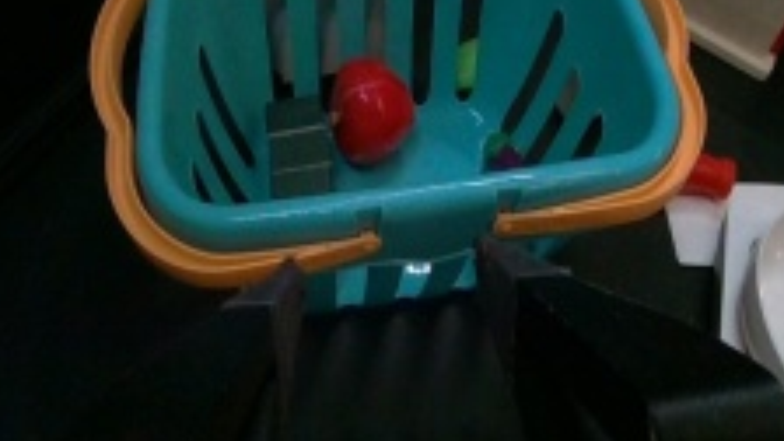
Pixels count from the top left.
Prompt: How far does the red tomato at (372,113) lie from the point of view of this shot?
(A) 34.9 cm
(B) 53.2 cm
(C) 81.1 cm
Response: A

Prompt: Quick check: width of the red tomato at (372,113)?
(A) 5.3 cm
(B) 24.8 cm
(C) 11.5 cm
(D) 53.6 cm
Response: A

